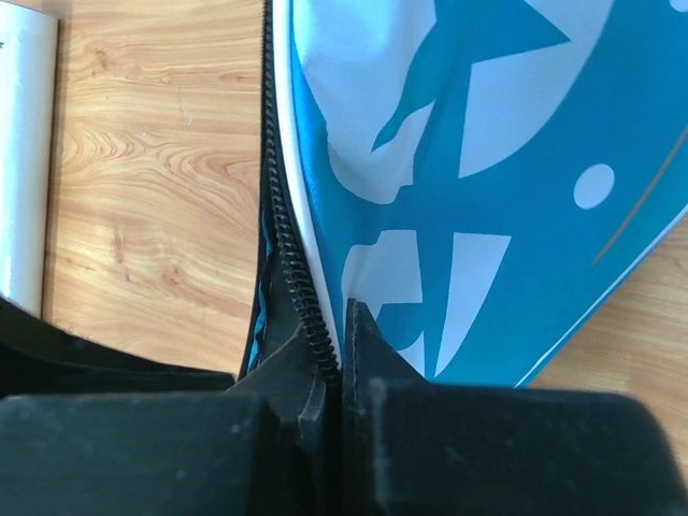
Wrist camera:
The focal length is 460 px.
is the point at x=409, y=374 closer than 5 centimeters to the camera -> no
is the point at x=532, y=342 closer than 10 centimeters to the camera -> no
is the point at x=214, y=387 closer than 10 centimeters to the camera -> no
is the point at x=512, y=376 closer than 10 centimeters to the camera -> no
